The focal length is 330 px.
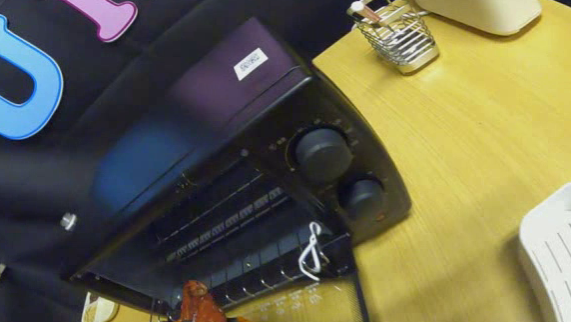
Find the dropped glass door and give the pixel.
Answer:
(326, 317)

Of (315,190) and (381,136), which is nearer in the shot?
(315,190)

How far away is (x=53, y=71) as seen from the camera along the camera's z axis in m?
0.58

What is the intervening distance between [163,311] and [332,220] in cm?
24.2

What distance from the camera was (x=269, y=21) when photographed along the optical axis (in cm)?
64.9

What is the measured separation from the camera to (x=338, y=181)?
24.4cm

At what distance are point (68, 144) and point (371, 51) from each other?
719 mm

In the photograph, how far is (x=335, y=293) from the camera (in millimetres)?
302

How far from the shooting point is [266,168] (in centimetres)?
22.0

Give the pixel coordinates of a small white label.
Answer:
(250, 63)

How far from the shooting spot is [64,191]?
72.4cm

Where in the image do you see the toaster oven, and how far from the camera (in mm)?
(257,157), 212 mm

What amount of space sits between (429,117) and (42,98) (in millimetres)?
776

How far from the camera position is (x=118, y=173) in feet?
1.04

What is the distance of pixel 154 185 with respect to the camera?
235mm

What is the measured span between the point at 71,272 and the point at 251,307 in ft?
0.70

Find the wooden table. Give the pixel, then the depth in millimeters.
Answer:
(476, 147), 299 millimeters

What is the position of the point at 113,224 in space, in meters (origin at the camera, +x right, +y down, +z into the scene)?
(-0.145, 0.061, 0.245)

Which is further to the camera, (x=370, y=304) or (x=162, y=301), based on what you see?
(x=162, y=301)

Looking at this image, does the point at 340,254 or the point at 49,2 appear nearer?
the point at 340,254

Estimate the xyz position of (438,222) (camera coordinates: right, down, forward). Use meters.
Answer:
(0.149, 0.061, 0.284)
